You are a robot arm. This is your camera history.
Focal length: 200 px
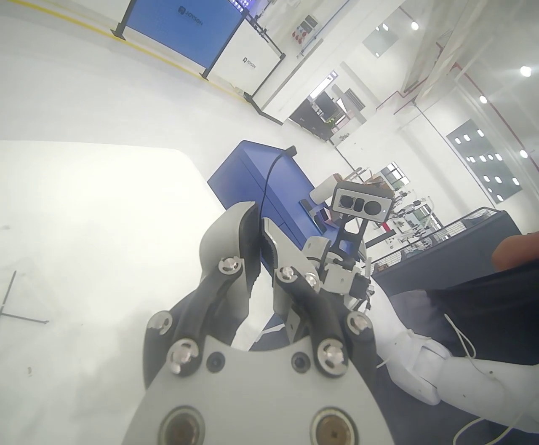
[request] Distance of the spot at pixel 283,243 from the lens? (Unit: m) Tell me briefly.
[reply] Its depth is about 0.1 m.
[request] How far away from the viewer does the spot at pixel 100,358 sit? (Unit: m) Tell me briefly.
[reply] 0.3 m.
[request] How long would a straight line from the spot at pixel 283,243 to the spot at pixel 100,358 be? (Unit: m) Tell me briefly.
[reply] The distance is about 0.3 m.
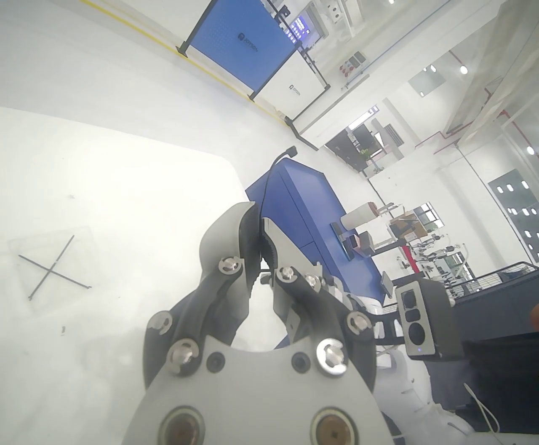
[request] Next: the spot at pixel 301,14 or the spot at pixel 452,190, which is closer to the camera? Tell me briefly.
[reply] The spot at pixel 301,14 is closest.
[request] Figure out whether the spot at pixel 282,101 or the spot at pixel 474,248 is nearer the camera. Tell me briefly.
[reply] It's the spot at pixel 282,101.
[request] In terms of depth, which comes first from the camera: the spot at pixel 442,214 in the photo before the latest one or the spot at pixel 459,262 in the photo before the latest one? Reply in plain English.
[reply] The spot at pixel 459,262 in the photo before the latest one.
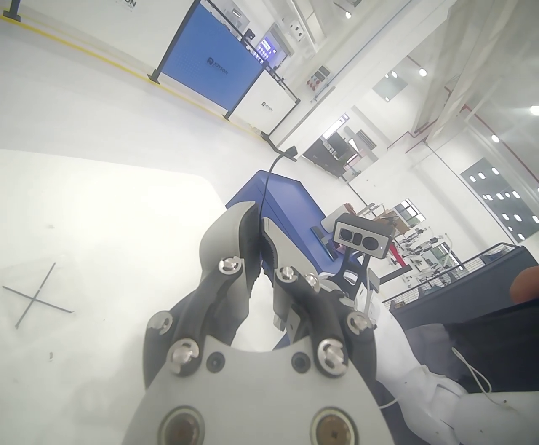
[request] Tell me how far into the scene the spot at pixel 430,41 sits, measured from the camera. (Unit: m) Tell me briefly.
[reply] Depth: 4.1 m.
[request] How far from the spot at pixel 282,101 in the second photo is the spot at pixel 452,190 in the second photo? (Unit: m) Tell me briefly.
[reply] Around 5.3 m.
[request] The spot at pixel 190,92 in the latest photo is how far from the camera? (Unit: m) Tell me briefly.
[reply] I'd say 3.0 m.
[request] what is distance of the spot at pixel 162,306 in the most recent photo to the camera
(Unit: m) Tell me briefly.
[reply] Depth: 0.4 m.
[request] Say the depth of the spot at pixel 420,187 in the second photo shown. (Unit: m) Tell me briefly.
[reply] It's about 5.7 m away.
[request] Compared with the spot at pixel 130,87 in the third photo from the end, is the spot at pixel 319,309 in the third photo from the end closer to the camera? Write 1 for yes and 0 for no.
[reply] 1
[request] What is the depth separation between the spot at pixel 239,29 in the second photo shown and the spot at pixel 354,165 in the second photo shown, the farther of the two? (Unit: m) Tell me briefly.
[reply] Looks like 3.5 m.
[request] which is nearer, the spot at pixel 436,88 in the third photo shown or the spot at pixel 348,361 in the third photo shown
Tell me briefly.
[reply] The spot at pixel 348,361 in the third photo shown.
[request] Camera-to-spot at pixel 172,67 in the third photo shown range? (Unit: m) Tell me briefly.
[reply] Somewhere near 2.5 m.
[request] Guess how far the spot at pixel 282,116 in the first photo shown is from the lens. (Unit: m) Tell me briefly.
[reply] Approximately 4.5 m.
